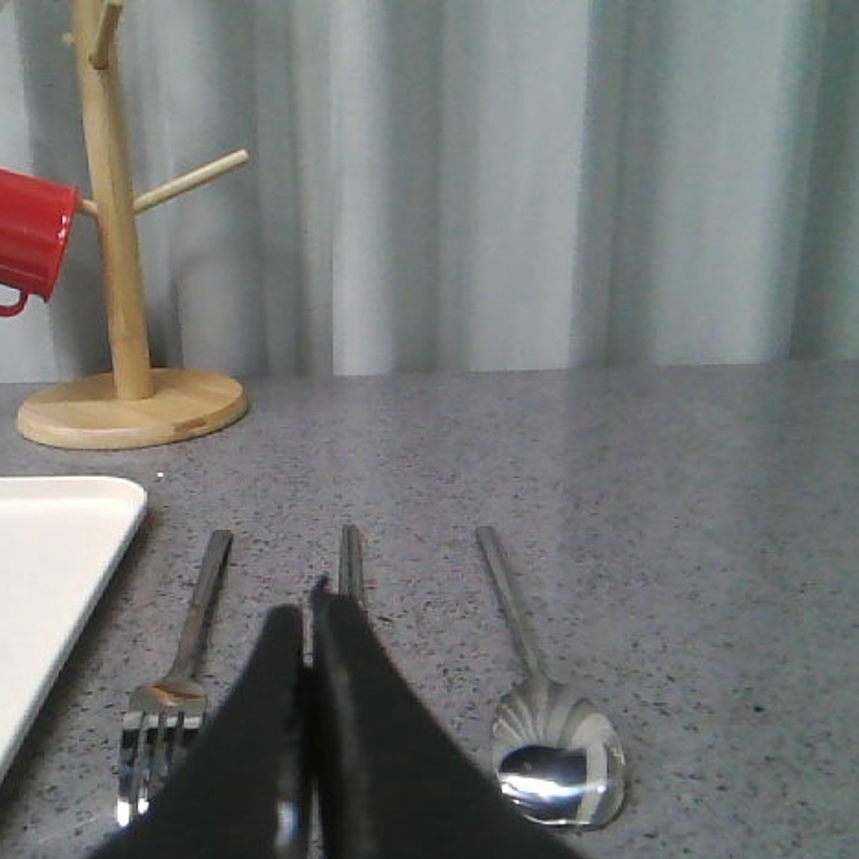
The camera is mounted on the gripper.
[request] Loading items starting from the right side of the image, is the fork at (179, 683) loaded after or before the spoon at (556, 751)?
[reply] After
[request] A point further along the ray from the chopsticks at (350, 554) past the fork at (179, 683) lies on which side of the fork at (179, 683), right or left?
[reply] Left
[request] Rebuilding this photo as paper cutout layers, should the spoon at (556, 751) be placed in front of the chopsticks at (350, 554)?
[reply] Yes
[request] Which is horizontally closer to the image's right edge, the chopsticks at (350, 554) or the spoon at (556, 751)?
[reply] The spoon
[request] Pushing a blind up over this picture from the bottom, which disappears first: the fork at (179, 683) or the chopsticks at (350, 554)?
[reply] The fork
